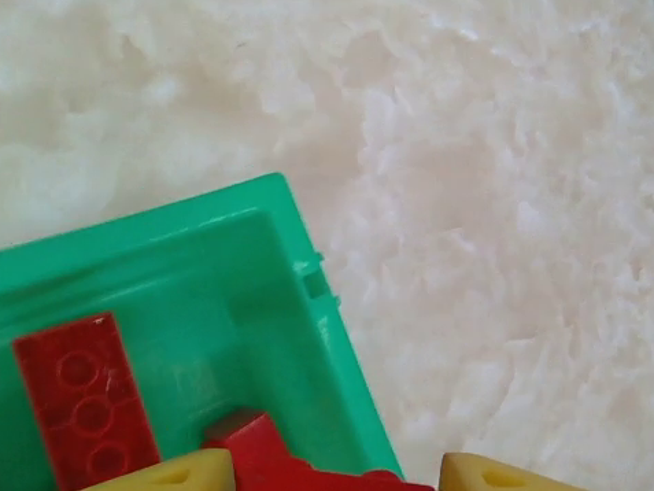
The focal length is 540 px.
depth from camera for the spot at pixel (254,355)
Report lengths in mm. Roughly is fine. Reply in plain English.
Around 212 mm.
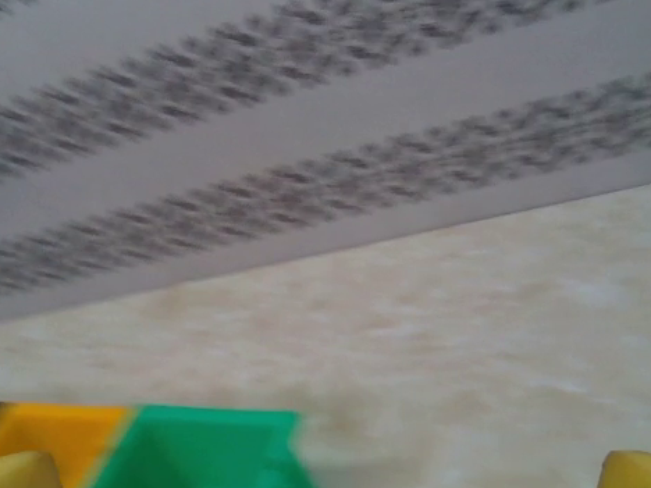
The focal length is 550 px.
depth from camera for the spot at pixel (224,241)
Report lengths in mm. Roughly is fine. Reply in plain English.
Around 578 mm.
